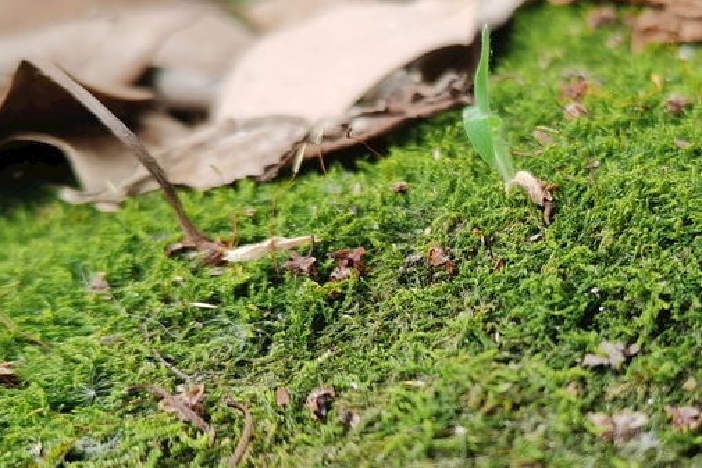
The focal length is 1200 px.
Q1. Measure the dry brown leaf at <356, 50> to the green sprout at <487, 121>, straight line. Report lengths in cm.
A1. 4 cm

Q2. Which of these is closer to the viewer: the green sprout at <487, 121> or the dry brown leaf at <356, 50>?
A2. the green sprout

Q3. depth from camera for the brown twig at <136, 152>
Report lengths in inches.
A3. 6 in

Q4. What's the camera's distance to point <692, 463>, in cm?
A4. 13 cm

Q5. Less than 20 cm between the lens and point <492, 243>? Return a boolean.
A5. true

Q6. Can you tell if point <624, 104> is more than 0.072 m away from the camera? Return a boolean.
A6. true

